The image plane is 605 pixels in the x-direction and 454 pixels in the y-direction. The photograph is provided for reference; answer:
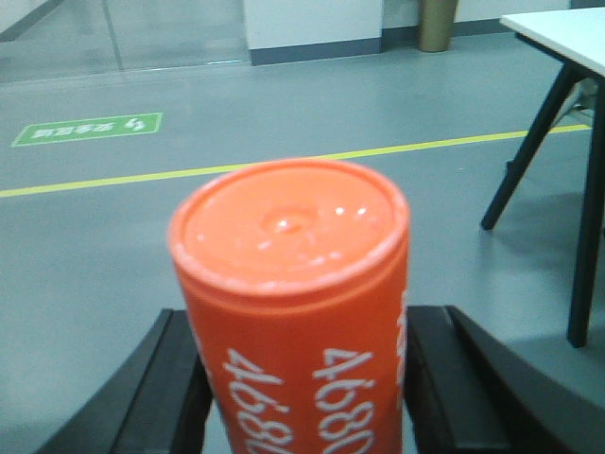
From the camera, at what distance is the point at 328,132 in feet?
7.949

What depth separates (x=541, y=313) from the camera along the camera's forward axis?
4.476 ft

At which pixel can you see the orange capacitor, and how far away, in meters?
[298,313], 0.073 meters

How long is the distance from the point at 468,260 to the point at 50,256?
145.5 centimetres

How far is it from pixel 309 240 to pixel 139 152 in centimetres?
240.5

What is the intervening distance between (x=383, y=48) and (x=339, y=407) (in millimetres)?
3744

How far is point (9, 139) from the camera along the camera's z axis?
8.277 feet

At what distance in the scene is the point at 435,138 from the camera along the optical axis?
7.568ft

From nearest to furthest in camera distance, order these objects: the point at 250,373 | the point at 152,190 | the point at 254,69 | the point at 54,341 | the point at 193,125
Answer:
the point at 250,373 → the point at 54,341 → the point at 152,190 → the point at 193,125 → the point at 254,69

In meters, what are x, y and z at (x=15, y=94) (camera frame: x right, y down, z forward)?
(-1.889, -0.769, 3.097)

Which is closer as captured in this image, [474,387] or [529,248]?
[474,387]

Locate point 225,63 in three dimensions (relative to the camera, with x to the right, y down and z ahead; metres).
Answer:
(-0.557, -1.055, 3.362)

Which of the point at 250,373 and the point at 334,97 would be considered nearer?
the point at 250,373

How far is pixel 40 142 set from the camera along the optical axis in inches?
97.29

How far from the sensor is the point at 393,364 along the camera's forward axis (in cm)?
8.8

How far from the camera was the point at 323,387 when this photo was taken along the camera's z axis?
8.1cm

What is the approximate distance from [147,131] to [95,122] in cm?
37.7

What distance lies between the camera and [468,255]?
5.199 feet
